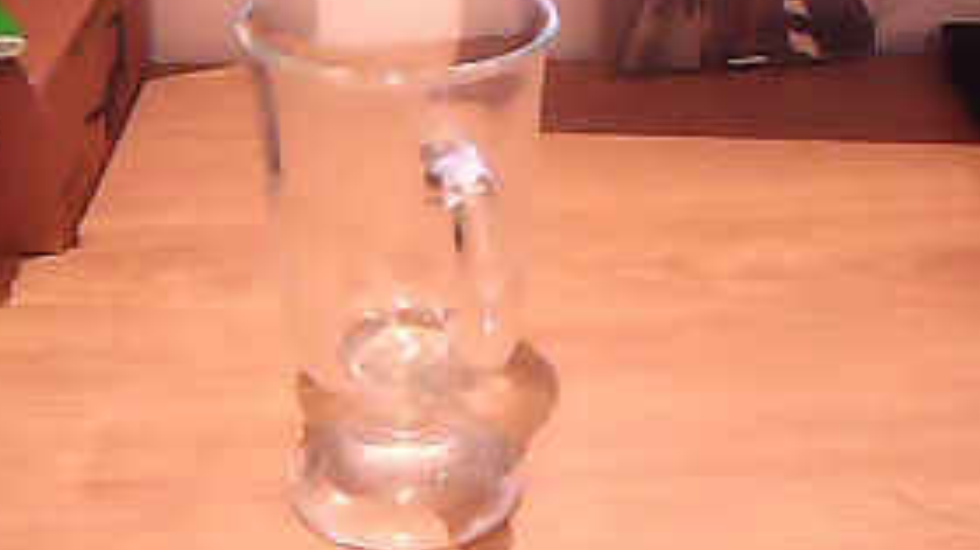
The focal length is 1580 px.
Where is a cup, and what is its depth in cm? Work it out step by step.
Position in the image: (383, 303)
Opposite edges: (273, 247), (524, 268)
Apparent size = √((524 - 273)² + (268 - 247)²) = 252 px
Actual size ≈ 5.0 cm
Depth = focal length · actual size / apparent size = 1580 · 5.0 / 252 = 31.3 cm
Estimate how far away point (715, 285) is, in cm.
45.0
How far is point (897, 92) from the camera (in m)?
0.573
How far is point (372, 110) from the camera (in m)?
0.282
